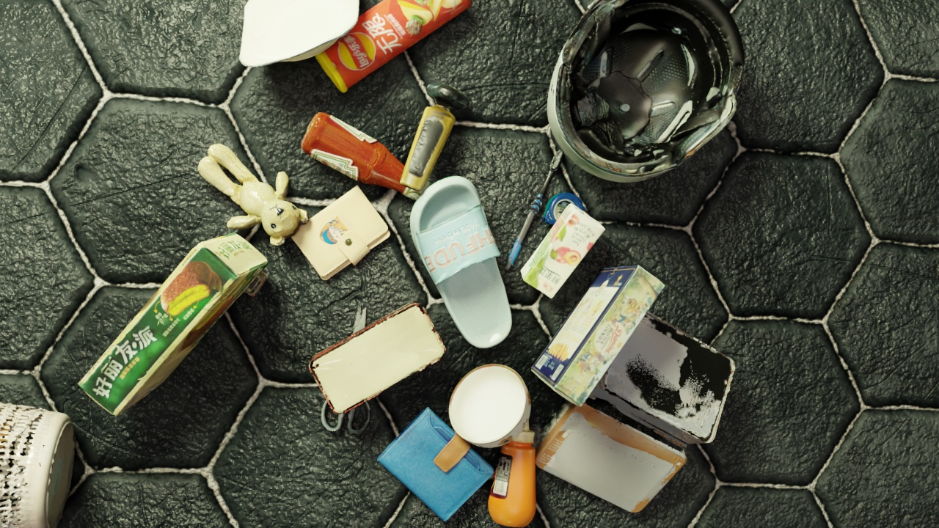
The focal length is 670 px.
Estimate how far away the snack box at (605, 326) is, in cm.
88.1
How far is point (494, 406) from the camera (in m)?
0.89
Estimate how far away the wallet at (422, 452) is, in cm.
93.6
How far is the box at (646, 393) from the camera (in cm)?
93.1
